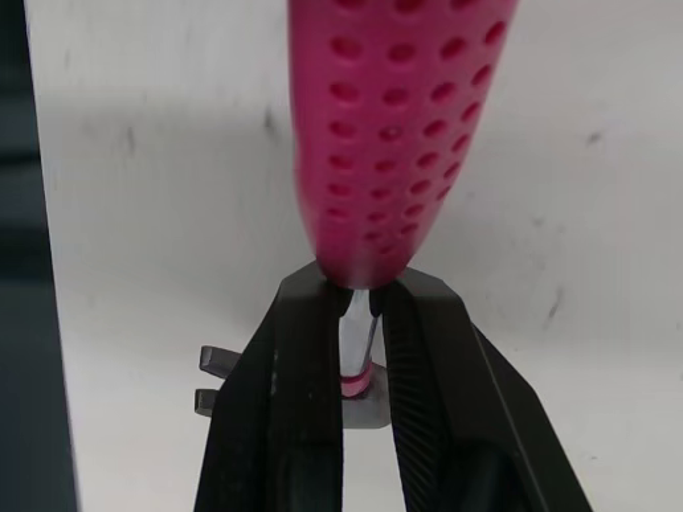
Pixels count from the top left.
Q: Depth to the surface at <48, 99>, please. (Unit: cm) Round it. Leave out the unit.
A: 14
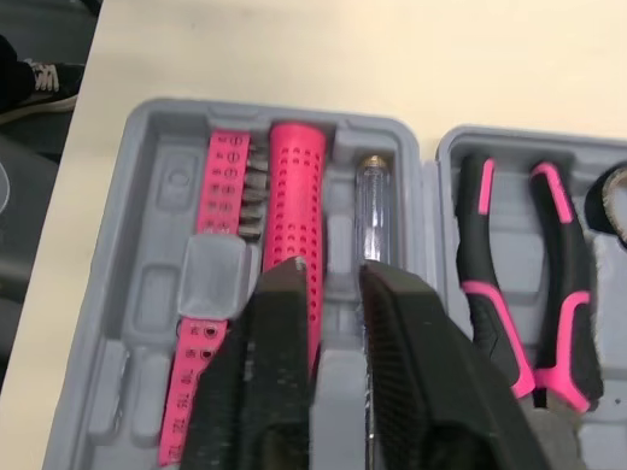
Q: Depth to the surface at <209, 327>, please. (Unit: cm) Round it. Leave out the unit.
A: 16
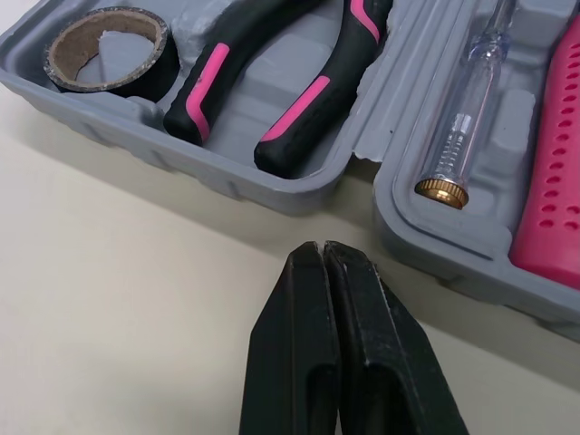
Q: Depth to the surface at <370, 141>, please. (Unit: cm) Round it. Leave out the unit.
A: 10
